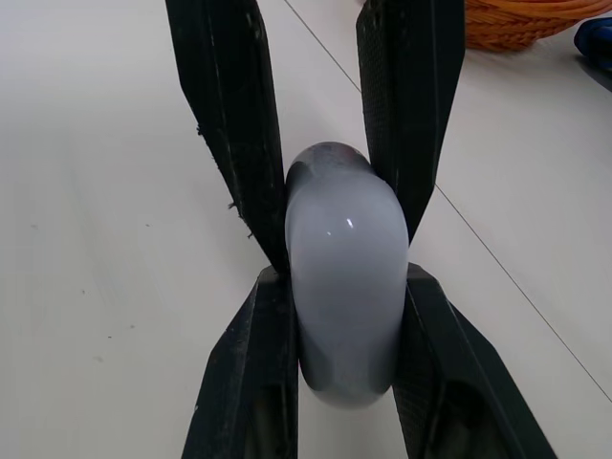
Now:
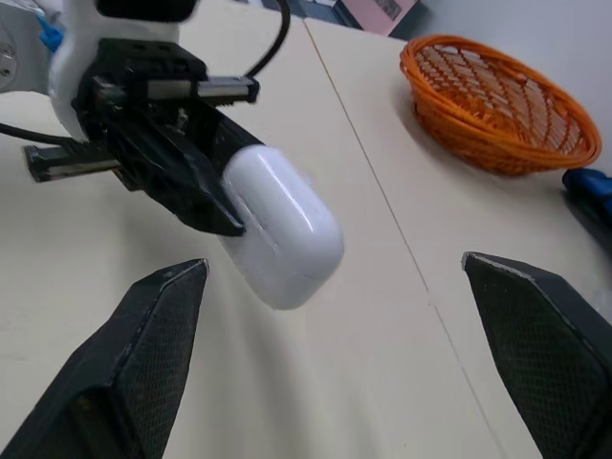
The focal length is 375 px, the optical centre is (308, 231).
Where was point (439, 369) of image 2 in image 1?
[504, 310]
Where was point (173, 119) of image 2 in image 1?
out of view
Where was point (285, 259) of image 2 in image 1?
moved
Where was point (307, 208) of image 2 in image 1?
moved
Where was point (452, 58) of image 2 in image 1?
out of view
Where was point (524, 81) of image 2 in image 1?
out of view
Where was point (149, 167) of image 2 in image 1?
moved
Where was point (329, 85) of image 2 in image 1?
out of view
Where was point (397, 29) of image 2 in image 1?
out of view
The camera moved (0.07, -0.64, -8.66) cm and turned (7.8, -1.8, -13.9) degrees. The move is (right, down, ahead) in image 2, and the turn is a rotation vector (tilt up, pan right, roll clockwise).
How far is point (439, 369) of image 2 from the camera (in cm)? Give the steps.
Same point in image 1: (504, 310)
Lens distortion: small
With the camera's turn undone = (504, 310) rotated by (-7.8, 1.8, 13.9) degrees = (496, 417)
Disparity in x = 496 − 439 = 57 px
Pixels from centre = 496 − 308 = 188 px
Depth = (focal length × move right − pixels from centre × move ahead) ÷ disparity = (375 × 0.07 − 188 × (-8.66)) ÷ 57 = (26.25 − (-1628.08)) ÷ 57 = 1654.33 ÷ 57 = 29.0 cm
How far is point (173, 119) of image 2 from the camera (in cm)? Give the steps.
Same point in image 1: out of view, so can't triangulate
Depth ≈ 17.0 cm
